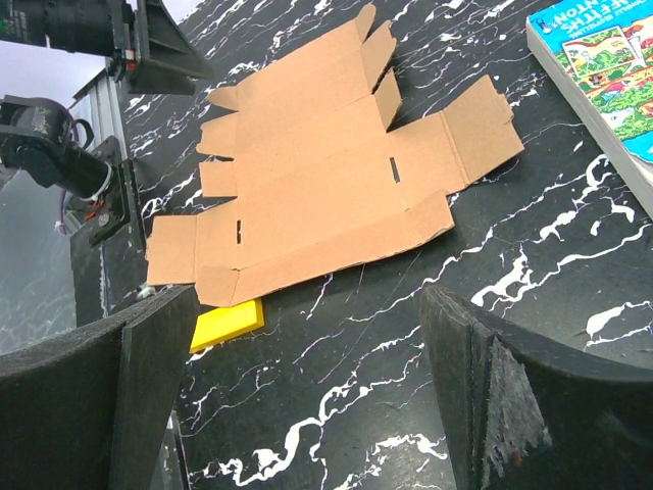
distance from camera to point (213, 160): 496 mm
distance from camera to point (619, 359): 239 mm
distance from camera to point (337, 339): 329 mm
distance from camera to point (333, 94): 446 mm
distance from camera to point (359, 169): 387 mm
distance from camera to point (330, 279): 355 mm
